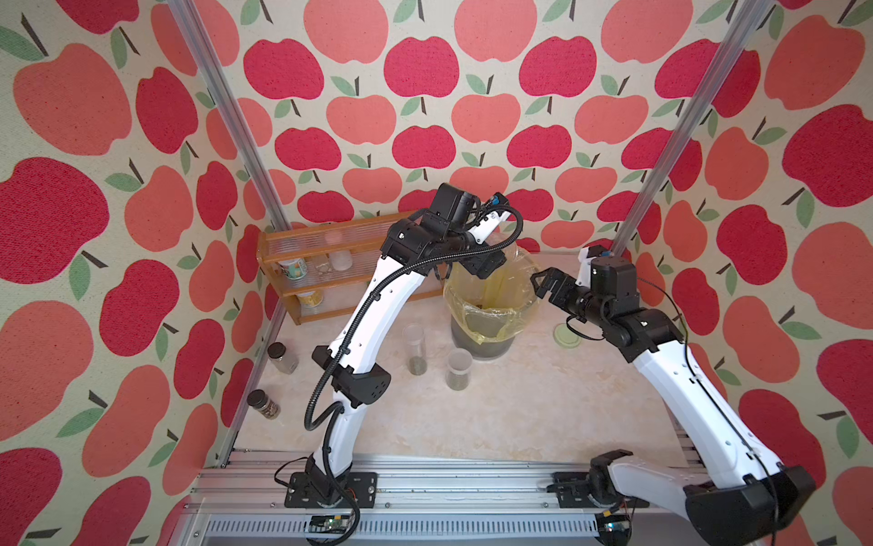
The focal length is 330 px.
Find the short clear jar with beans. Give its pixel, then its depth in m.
(459, 370), 0.827 m
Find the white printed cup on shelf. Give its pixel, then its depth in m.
(294, 269), 0.930 m
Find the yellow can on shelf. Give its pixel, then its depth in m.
(310, 302), 1.044 m
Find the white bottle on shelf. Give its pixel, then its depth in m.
(340, 258), 0.967 m
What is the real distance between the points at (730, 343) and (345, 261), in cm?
98.5
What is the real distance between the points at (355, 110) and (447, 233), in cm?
57.8
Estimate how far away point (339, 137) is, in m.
0.941
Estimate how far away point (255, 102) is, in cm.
86.5
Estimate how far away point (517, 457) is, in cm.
79.7
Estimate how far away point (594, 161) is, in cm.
100.0
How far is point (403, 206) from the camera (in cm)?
111.7
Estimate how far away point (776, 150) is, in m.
0.662
